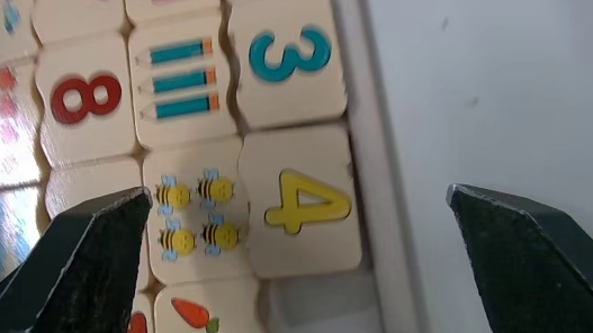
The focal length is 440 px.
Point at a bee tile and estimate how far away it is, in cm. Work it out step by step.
Pixel: (192, 214)
Edges: (187, 147), (204, 280)
Span in pixels = sqrt((204 - 187)^2 + (280 - 147)^2) = 134 px
Real span: about 3.5 cm
Depth = focal length * real span / span in pixels = 440 * 3.5 / 134 = 11.5 cm
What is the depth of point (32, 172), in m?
0.122
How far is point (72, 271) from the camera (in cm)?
6.4
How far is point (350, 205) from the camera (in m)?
0.108
